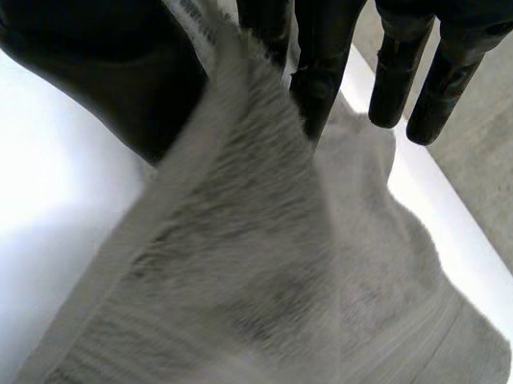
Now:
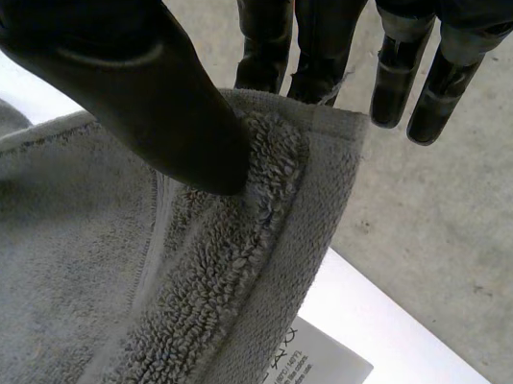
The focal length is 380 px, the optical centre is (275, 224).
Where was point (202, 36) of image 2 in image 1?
out of view
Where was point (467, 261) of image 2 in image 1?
out of view
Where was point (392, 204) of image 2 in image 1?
out of view
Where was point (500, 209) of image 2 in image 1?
out of view
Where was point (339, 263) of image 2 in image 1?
[500, 269]
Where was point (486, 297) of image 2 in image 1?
out of view
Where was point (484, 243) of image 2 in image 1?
out of view
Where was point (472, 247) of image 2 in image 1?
out of view
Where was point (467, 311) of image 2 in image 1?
out of view
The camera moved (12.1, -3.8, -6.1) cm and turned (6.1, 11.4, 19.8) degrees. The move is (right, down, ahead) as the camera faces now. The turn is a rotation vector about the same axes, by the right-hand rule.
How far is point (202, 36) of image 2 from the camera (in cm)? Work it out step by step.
In image 1: out of view, so can't triangulate
Estimated depth ~ 81.4 cm
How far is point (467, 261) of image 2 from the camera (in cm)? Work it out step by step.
In image 1: out of view, so can't triangulate
Estimated depth ~ 59.1 cm
